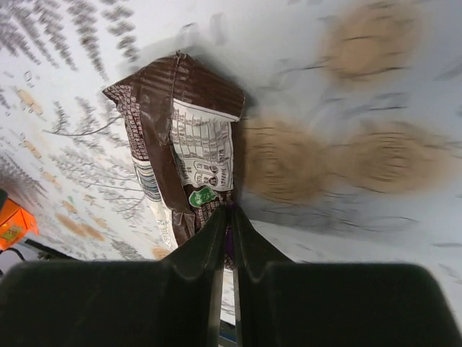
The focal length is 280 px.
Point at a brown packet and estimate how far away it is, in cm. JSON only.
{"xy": [178, 108], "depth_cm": 9.4}
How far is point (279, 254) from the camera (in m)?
0.086
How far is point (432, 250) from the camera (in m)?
0.110
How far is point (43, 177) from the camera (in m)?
0.248
